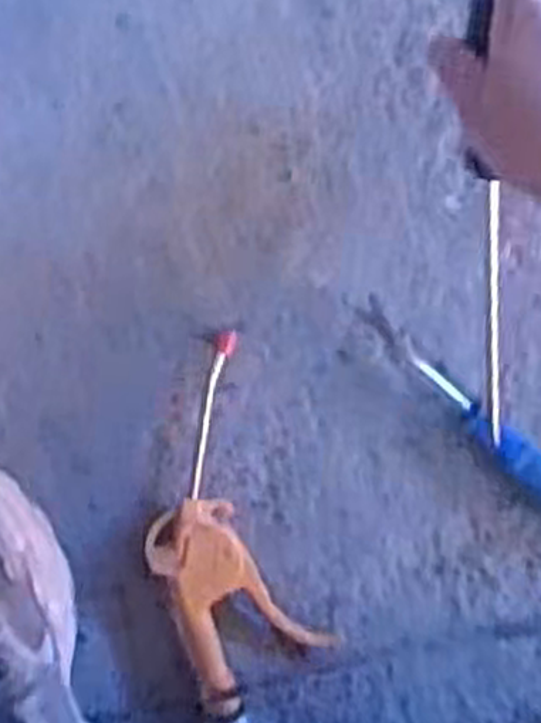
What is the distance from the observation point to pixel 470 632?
70.7 cm

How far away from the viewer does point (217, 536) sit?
0.664 m

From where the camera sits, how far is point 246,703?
0.699 meters

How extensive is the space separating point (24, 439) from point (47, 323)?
0.074 m

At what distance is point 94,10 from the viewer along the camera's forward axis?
61.2 cm

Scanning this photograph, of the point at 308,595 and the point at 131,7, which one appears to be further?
the point at 308,595

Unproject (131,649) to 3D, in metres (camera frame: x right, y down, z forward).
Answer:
(-0.085, 0.173, 0.695)

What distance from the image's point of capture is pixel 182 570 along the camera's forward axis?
0.663 m

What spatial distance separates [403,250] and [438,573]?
0.196 metres

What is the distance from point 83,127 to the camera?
62.6 cm

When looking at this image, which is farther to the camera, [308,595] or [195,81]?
[308,595]

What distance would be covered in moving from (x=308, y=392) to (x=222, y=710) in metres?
0.193

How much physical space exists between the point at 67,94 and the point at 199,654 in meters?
0.334

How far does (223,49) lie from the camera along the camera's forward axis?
0.626 metres

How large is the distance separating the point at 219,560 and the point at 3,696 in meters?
0.141

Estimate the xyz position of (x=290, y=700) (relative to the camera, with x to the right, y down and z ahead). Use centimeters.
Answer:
(1.1, 20.3, 70.8)

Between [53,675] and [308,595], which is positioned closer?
[53,675]

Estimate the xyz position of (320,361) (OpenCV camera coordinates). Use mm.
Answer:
(29, -1, 664)

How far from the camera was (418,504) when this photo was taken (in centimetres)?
68.8

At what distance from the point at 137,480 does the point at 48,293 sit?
12.4 cm

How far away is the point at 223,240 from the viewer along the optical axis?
64.9 centimetres
